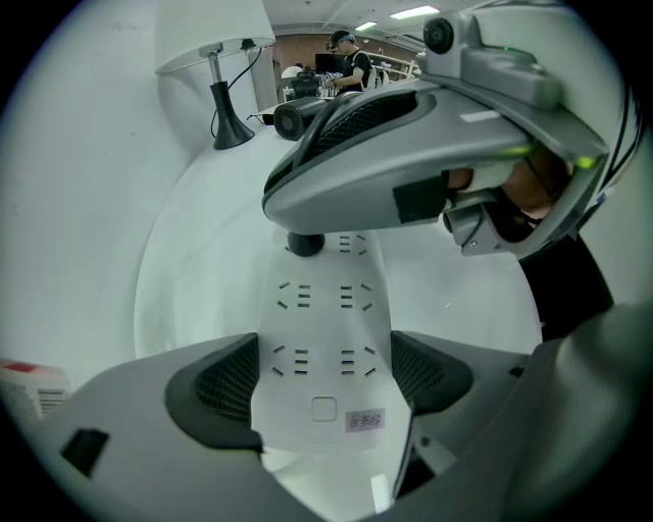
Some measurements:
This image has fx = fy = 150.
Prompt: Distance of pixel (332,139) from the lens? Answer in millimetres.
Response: It's 69 mm away.

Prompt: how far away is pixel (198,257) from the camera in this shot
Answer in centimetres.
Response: Close to 13.7 cm.

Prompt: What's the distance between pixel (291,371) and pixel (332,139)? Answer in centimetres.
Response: Approximately 13.3 cm.

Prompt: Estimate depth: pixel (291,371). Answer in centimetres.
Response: Maybe 7.8 cm.

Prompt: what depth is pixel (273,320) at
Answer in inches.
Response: The depth is 3.5 in.

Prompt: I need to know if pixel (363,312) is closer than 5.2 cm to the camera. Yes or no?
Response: No

